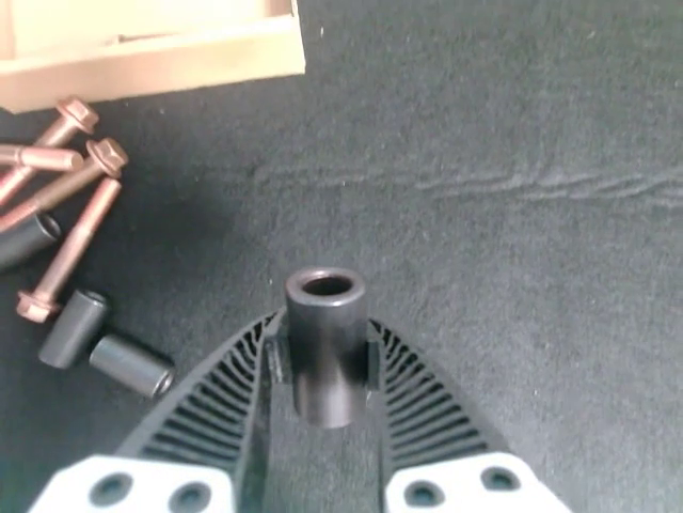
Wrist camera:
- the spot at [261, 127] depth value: 25 cm
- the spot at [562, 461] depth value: 22 cm
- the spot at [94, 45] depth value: 25 cm
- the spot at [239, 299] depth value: 24 cm
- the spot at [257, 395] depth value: 10 cm
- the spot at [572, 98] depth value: 25 cm
